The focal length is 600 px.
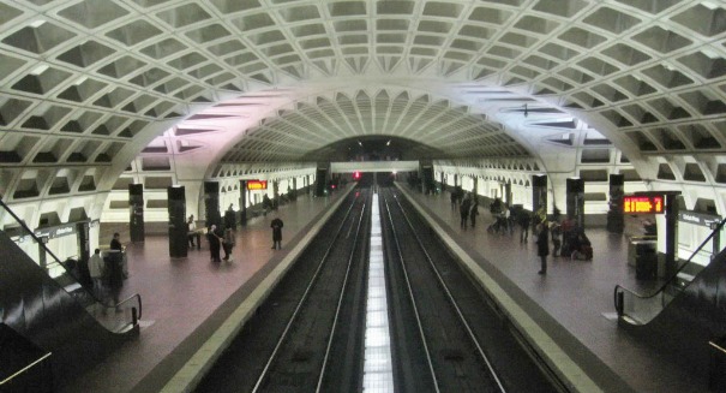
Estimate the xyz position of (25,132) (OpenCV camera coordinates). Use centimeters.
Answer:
(-762, -144, 1345)

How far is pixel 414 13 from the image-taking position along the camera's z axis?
39.1 feet

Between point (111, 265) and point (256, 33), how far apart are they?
24.0 ft

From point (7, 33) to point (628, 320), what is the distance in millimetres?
10943

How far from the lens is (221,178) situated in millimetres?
31703

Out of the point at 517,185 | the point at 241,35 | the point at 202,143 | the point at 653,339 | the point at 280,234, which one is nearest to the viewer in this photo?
the point at 653,339

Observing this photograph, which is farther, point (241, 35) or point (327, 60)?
point (327, 60)

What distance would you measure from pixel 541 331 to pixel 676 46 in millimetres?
5710

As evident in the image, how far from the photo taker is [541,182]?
28094 mm

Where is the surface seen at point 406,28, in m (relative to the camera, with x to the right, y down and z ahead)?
(0.97, -3.76, 13.33)

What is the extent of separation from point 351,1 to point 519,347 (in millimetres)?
7346

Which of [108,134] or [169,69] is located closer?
[169,69]

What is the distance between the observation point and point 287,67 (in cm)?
1723

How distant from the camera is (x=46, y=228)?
15.3 m

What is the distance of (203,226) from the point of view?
27.9 meters

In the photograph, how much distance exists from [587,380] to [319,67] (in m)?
12.1

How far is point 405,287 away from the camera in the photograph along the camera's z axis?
59.9 feet

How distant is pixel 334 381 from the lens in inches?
392

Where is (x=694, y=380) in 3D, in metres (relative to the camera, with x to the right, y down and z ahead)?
(4.32, 2.39, 7.76)

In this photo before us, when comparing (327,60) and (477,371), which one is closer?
(477,371)

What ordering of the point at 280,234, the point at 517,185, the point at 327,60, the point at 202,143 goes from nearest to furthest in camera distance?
the point at 327,60 → the point at 280,234 → the point at 202,143 → the point at 517,185

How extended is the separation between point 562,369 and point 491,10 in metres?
7.01

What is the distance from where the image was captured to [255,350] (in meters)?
11.3
